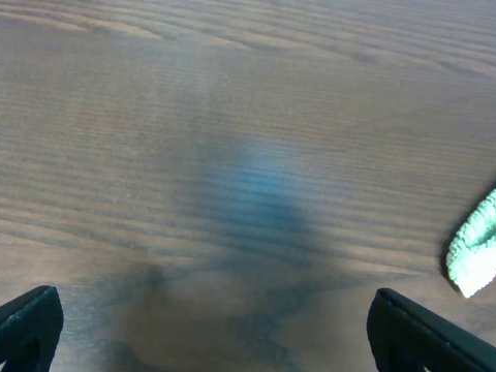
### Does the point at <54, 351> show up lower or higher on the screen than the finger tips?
lower

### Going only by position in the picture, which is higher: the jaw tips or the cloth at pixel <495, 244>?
the cloth at pixel <495, 244>

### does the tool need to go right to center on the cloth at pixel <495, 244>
yes

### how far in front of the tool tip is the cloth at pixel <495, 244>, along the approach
0.099 metres

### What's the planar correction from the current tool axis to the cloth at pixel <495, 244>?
right by 0.177 metres; down by 0.051 metres

